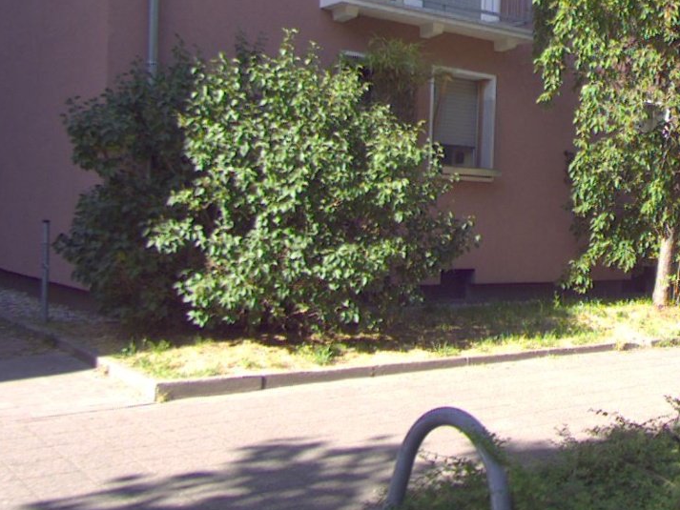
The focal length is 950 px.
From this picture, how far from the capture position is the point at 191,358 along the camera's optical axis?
814 centimetres

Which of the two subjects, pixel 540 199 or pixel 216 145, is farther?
pixel 540 199

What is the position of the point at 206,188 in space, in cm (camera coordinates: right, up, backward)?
(-111, 56, -851)

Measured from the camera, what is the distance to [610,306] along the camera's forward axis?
475 inches

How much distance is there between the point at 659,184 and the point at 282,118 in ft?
16.8

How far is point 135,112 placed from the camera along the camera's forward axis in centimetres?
884

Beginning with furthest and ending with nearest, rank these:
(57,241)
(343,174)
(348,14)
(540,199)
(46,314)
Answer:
(540,199)
(348,14)
(46,314)
(57,241)
(343,174)

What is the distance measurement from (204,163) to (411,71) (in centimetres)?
377

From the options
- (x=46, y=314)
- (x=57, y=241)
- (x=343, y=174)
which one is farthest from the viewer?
(x=46, y=314)

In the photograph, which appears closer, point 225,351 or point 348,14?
point 225,351

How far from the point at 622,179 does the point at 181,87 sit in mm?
5897

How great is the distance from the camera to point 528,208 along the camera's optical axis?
43.3 ft

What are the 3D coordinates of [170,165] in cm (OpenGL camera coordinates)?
(-153, 81, -925)

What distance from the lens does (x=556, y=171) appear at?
13.4m

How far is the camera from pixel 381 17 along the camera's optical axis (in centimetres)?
1181

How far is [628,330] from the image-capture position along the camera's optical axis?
10.0 metres

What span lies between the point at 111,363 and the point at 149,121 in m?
2.12

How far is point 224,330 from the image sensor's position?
9410 mm

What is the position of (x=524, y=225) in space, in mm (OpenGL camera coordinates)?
(2595, 396, -13159)

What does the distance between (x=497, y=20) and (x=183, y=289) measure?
5.72 m

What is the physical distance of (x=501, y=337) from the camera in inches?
376

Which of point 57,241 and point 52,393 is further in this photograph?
point 57,241

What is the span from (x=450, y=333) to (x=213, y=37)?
409 centimetres
